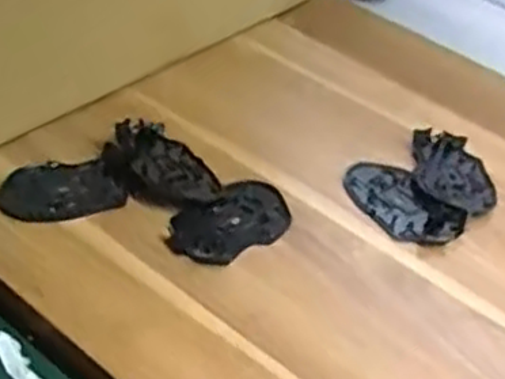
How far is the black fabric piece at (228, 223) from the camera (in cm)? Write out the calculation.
Endpoints: (170, 250), (283, 197)
True span: about 10.2 cm
Span in pixels = sqrt((283 - 170)^2 + (250 - 197)^2) = 125 px
Focal length: about 880 px
Depth = focal length * true span / span in pixels = 880 * 10.2 / 125 = 71.8 cm
